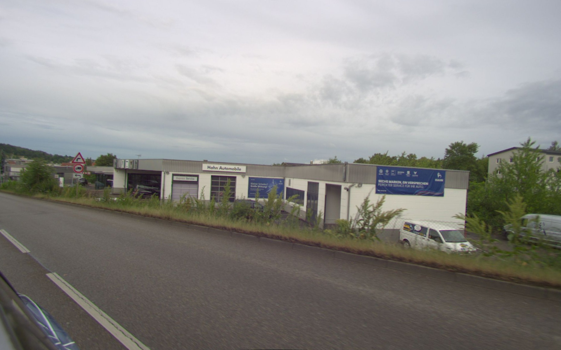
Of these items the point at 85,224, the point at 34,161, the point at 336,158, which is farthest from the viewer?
the point at 336,158

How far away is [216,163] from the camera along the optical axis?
3547cm

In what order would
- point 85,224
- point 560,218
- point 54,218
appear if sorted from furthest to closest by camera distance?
point 560,218 > point 54,218 > point 85,224

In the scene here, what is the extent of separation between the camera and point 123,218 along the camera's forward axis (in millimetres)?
11503

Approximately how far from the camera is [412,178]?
21.8m

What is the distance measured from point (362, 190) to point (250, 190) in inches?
716

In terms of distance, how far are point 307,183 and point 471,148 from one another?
6947 centimetres

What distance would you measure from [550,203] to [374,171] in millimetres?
17707

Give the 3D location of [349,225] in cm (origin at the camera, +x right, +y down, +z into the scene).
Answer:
(518, 354, 2070)

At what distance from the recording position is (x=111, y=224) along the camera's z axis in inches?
391

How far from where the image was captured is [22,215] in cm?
1222

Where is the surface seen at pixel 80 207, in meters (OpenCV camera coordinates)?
(-10.47, 1.76, 15.57)

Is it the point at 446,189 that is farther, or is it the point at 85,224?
the point at 446,189

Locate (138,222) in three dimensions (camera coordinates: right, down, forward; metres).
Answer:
(-4.81, 1.65, 10.19)

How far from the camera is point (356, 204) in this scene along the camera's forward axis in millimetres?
20922

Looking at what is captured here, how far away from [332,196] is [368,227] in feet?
16.9

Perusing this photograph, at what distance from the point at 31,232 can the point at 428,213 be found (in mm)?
23395

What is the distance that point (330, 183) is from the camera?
77.4ft

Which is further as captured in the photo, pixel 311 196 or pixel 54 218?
pixel 311 196

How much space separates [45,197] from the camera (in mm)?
21731

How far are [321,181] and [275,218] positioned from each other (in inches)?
669

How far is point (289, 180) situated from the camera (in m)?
35.7
